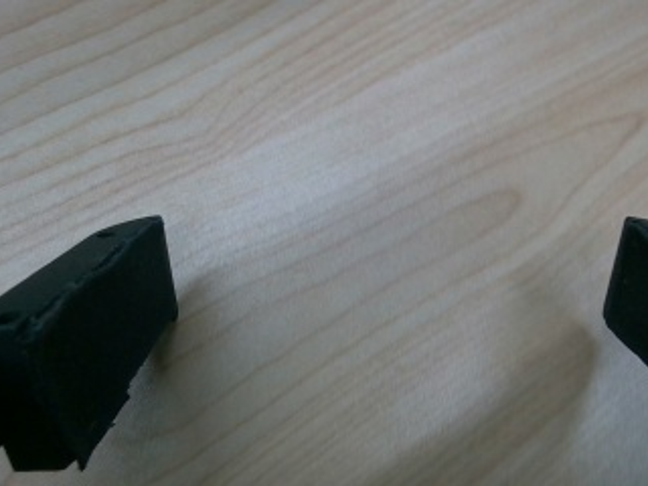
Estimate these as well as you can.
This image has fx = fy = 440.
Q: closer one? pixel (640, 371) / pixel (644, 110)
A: pixel (640, 371)
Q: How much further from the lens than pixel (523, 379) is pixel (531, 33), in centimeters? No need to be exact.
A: 4
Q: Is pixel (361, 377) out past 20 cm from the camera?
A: No.
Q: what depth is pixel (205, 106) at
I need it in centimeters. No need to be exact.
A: 12
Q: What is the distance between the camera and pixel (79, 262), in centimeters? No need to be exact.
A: 7
